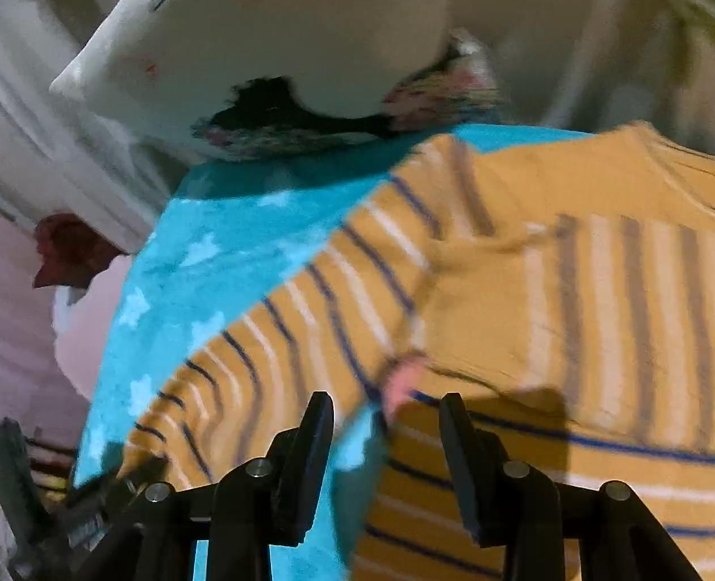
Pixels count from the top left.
**Question:** Quick one: depth of the spot at [99, 435] (cm)?
**Answer:** 22.7

**Question:** Looking at this photo, would you say the spot at [293, 440] is nearer to the camera than the spot at [429, 70]?
**Answer:** Yes.

**Question:** distance camera the spot at [305, 576]
(Unit: cm)
**Answer:** 12.5

**Question:** The spot at [429, 70] to the spot at [209, 203], how far (cm)?
**Answer:** 21.8

